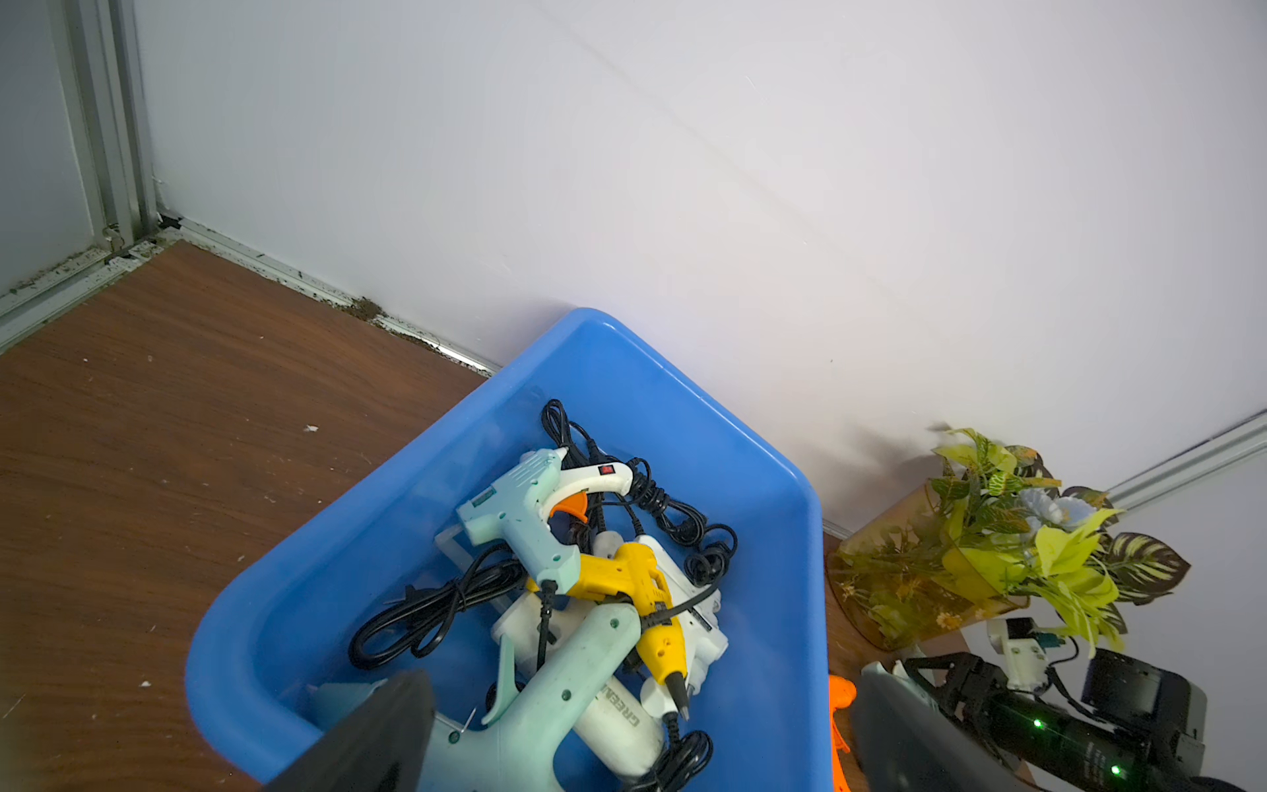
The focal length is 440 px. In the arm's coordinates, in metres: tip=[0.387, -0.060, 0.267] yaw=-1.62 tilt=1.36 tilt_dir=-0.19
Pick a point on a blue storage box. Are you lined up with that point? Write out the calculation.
Blue storage box: at (279, 625)
Where the gripper would land, going straight down: below the picture
Gap right in the picture ≈ -0.084 m
Gap up in the picture ≈ 0.050 m
Picture right, in the arm's axes = (cos(yaw), sin(yaw)) = (cos(-1.62), sin(-1.62)) = (-0.049, -0.999)
Picture up, in the arm's axes = (-sin(yaw), cos(yaw)) = (0.999, -0.049)
Move = gap right × picture right + gap up × picture up = -0.084 × (-0.049, -0.999) + 0.050 × (0.999, -0.049) = (0.054, 0.081) m
Goal = tip + move = (0.387, -0.060) + (0.054, 0.081) = (0.441, 0.021) m
Distance to move = √(0.054² + 0.081²) = 0.097 m
Lined up (within 0.02 m)? 0.097 ≥ 0.02, so no
